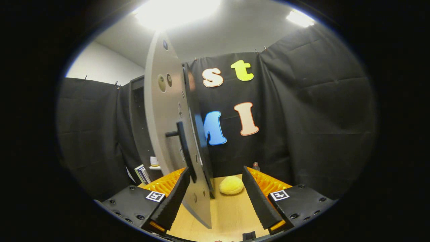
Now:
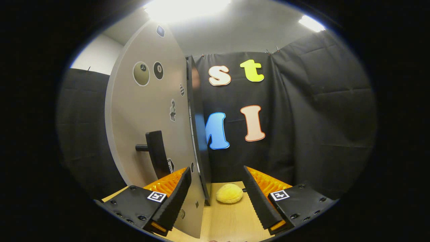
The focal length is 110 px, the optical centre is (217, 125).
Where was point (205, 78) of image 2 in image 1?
[199, 80]
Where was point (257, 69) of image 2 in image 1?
[247, 69]
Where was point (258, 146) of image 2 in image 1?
[253, 139]
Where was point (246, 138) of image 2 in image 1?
[241, 133]
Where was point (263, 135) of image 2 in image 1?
[257, 129]
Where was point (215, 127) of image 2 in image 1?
[212, 125]
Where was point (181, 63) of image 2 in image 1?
[180, 70]
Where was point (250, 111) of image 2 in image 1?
[243, 108]
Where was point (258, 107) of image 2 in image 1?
[250, 104]
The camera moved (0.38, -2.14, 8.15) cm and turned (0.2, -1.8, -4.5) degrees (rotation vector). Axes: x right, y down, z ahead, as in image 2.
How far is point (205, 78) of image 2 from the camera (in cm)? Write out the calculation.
Same point in image 1: (199, 80)
Lens distortion: too large to triangulate
Depth by eye ≈ 87.6 cm
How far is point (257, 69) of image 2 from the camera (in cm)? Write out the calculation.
Same point in image 1: (247, 69)
Lens distortion: too large to triangulate
Depth by eye ≈ 82.2 cm
